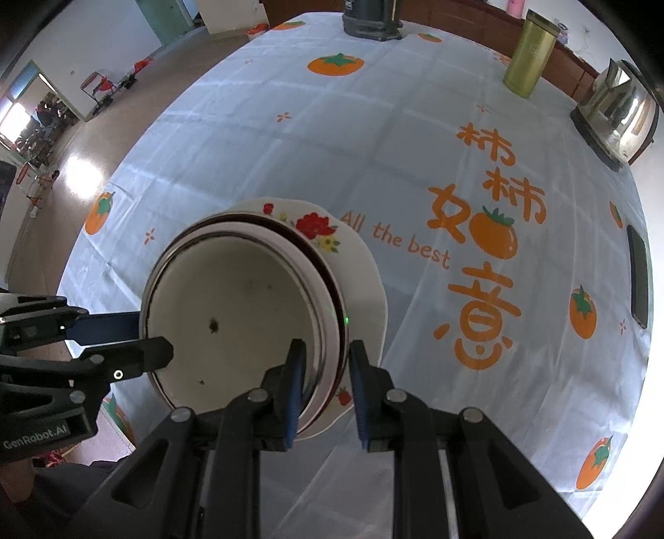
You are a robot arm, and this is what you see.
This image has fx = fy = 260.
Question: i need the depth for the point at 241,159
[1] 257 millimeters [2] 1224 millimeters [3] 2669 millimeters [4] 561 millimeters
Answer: [1] 257 millimeters

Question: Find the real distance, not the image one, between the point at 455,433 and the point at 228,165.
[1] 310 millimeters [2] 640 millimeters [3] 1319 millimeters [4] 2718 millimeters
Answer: [1] 310 millimeters

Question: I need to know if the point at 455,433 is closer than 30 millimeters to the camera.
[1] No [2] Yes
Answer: [1] No

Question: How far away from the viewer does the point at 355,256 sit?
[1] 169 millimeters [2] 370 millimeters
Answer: [1] 169 millimeters

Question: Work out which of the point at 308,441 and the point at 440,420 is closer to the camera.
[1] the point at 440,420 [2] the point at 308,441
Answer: [1] the point at 440,420

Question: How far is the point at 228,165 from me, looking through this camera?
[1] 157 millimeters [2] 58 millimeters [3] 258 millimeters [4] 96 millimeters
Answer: [3] 258 millimeters

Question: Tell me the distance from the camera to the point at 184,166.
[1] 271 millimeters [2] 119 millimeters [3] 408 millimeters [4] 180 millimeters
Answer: [1] 271 millimeters

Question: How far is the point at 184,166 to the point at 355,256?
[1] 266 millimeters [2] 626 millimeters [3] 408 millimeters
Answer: [1] 266 millimeters

